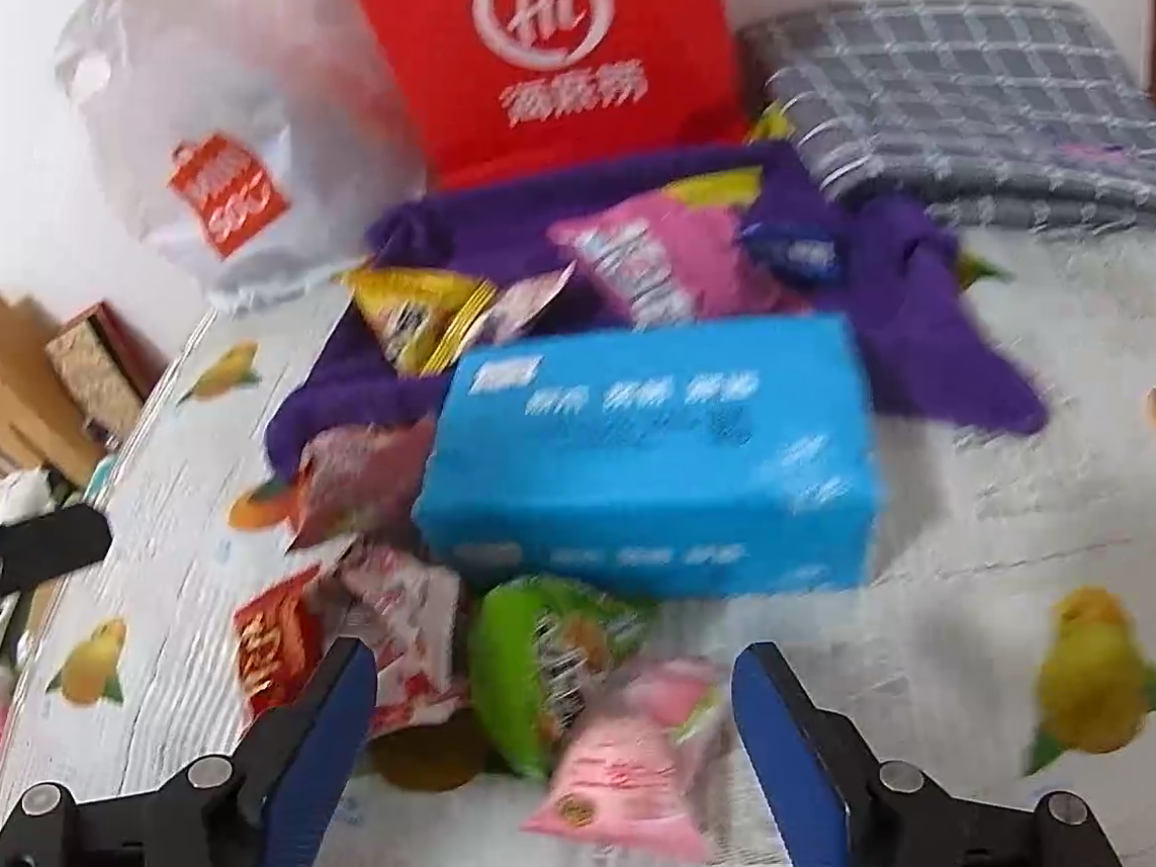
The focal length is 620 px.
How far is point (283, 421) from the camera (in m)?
0.32
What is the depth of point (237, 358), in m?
0.44
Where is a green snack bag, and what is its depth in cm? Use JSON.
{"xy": [542, 641], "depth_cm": 18.4}
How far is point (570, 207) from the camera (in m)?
0.41
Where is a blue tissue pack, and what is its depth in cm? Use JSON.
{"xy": [705, 459], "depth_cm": 18.8}
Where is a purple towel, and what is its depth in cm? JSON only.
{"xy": [930, 363], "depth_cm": 22.2}
